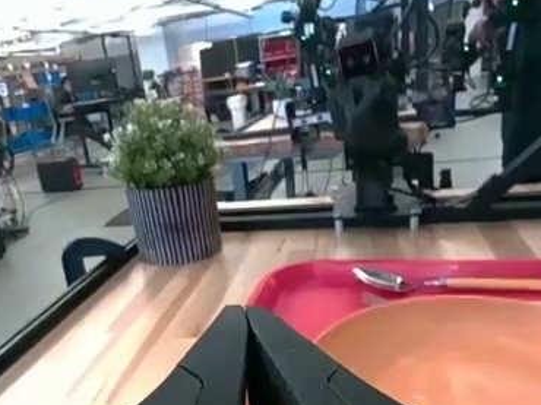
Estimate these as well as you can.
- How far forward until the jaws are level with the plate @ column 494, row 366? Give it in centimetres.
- 22.5 cm
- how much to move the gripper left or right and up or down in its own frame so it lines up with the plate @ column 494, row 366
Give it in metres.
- right by 0.221 m; down by 0.163 m
